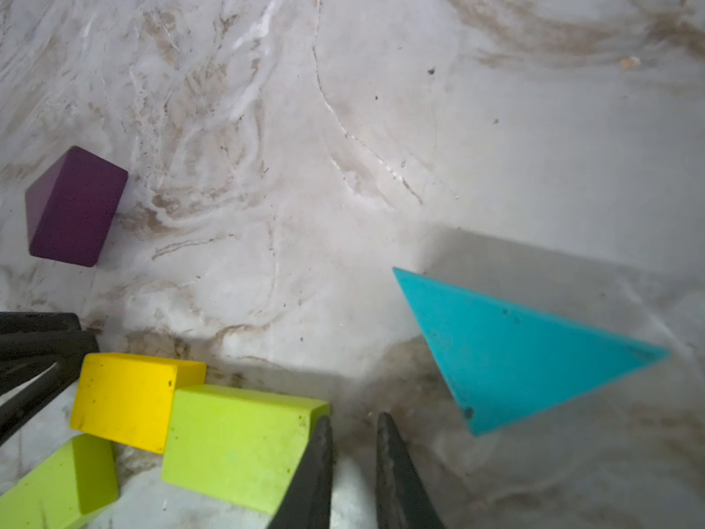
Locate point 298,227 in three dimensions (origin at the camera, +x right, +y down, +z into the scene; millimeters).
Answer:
(-23, -15, 128)

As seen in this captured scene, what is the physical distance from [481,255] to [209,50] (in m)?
0.19

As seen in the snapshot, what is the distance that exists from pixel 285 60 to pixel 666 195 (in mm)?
164

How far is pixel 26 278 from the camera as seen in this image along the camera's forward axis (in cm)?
20.0

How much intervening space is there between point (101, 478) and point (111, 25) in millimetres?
296

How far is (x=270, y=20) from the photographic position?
16.5 cm

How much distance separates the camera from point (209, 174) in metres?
0.16

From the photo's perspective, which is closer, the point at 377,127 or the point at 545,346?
the point at 545,346

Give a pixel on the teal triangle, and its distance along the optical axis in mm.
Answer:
(520,358), 64 mm

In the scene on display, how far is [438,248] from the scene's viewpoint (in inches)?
4.11

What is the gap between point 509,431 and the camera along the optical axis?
8.6 cm

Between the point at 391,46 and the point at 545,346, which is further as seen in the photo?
the point at 391,46

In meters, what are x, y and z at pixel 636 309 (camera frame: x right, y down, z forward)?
(0.078, 0.011, 0.081)

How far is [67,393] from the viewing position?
0.16 m

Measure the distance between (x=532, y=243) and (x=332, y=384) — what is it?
3.18 inches

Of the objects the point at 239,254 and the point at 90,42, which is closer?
the point at 239,254

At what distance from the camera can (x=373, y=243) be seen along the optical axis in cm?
11.4

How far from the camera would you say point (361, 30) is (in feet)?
0.46
